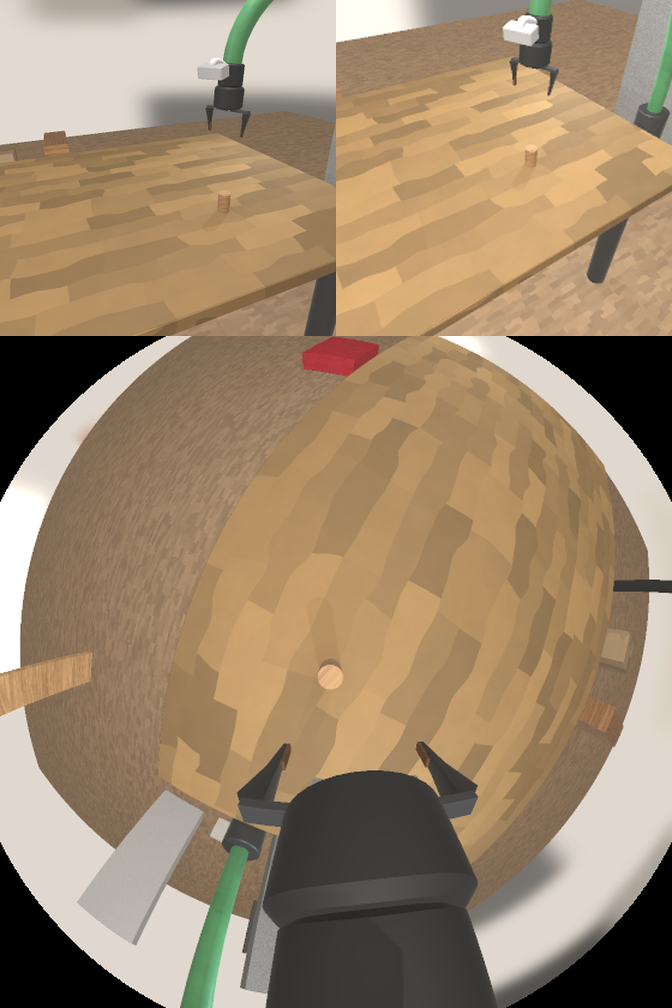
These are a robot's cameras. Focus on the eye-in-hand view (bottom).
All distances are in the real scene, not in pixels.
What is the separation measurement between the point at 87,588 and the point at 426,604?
2.454 m

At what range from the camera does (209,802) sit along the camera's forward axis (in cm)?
37.2

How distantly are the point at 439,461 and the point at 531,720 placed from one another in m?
0.514

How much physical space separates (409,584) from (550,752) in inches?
20.86

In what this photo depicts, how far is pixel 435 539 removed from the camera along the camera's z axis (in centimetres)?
28.6

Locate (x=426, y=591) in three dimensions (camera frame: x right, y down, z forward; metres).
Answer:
(0.129, -0.115, 0.302)

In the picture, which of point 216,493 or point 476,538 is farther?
point 216,493

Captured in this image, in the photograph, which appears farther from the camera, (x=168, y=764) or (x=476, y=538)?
(x=168, y=764)

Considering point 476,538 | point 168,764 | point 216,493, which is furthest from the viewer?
point 216,493

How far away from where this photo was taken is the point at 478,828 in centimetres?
41.0

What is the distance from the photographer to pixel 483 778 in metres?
0.374

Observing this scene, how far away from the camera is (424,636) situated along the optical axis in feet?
1.035

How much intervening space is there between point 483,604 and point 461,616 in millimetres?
48

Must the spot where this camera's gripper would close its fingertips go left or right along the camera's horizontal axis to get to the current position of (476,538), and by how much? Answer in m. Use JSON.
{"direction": "right", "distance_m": 0.213}

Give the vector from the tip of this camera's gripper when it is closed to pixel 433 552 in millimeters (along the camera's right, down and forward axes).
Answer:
(131, -220, 152)

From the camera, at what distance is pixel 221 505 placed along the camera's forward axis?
1.050 meters

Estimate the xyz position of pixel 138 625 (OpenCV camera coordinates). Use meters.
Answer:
(-1.346, -0.315, 1.178)

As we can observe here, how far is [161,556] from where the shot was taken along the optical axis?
109.3 cm

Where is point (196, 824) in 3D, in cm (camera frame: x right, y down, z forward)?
(-110.1, 120.5, 133.8)

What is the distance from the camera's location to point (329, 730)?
1.118ft

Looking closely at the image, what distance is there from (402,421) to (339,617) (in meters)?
0.399

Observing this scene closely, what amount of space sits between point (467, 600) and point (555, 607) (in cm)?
23.4

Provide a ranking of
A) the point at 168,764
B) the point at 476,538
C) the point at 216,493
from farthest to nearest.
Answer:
the point at 216,493 → the point at 168,764 → the point at 476,538

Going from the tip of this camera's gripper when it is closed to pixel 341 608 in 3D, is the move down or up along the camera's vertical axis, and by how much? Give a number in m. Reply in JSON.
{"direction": "up", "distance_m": 0.131}

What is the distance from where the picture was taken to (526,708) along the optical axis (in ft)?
1.135

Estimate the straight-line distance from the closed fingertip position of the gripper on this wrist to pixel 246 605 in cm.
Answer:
25.4
